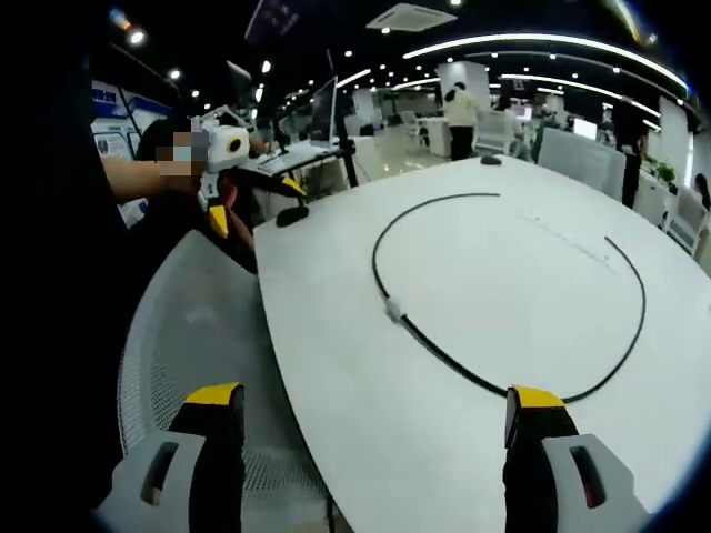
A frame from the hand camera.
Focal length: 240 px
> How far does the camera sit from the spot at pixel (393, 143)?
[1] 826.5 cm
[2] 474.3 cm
[2]
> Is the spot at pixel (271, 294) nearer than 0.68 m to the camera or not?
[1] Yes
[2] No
[1]
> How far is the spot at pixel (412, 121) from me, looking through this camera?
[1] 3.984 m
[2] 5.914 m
[1]
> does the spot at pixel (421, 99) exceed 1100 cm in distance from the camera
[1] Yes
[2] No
[2]
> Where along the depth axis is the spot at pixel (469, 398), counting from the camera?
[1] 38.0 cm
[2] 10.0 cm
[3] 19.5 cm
[3]
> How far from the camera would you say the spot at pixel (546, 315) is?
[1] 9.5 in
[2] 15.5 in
[1]
